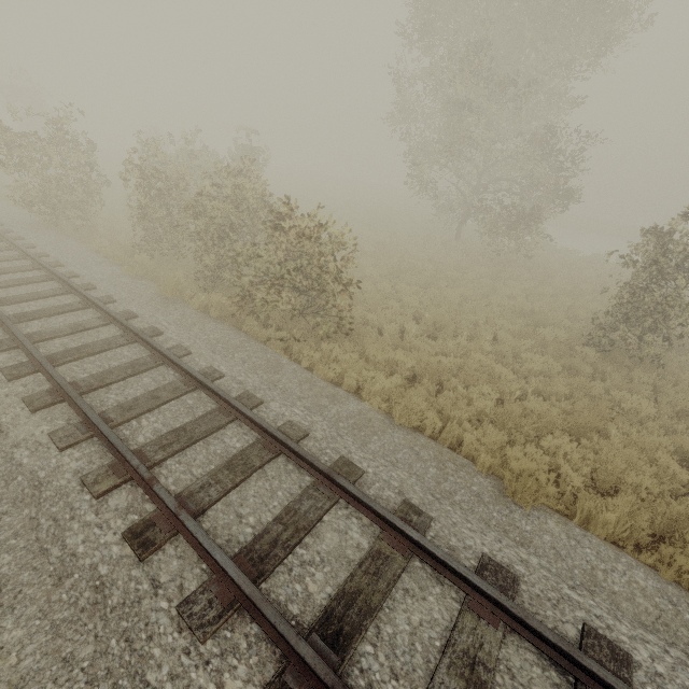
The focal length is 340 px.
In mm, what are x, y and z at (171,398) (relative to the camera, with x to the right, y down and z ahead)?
(-2776, 874, 5535)

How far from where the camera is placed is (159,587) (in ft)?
10.9

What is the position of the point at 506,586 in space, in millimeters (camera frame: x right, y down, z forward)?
(1726, 2575, 3670)

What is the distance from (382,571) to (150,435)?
3.58m

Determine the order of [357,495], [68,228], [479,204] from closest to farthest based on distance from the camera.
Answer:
[357,495], [68,228], [479,204]

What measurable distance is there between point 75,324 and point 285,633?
23.3ft

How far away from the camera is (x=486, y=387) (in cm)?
758

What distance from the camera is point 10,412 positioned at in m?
4.94

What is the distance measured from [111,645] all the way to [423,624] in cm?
280

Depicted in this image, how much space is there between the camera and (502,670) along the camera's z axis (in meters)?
3.09

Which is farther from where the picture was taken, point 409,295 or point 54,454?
point 409,295

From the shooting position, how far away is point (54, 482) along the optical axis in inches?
162

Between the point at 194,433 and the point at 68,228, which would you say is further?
the point at 68,228

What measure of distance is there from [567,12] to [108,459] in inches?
801

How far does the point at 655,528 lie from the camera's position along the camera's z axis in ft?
17.0

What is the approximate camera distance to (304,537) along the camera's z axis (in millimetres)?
3887

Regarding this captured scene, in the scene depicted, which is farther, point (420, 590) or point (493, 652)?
point (420, 590)

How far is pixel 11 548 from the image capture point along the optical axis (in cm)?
357

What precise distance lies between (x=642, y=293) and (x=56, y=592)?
12433 mm

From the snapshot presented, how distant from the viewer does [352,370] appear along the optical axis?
7637mm

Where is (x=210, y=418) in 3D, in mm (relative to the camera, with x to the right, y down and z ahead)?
(-2046, 1126, 5258)

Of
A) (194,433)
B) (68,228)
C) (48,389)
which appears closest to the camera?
(194,433)
